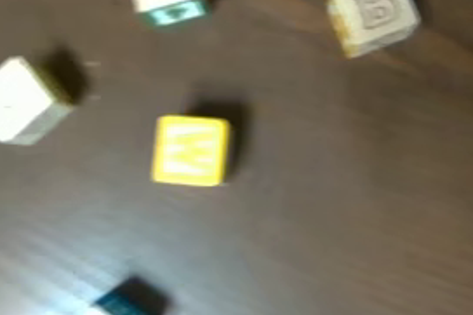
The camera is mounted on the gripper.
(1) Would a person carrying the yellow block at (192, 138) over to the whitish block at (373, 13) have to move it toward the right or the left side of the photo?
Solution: right
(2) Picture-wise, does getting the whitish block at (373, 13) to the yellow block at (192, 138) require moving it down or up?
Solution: down
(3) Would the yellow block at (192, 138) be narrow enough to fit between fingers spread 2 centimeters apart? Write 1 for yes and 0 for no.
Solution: 0
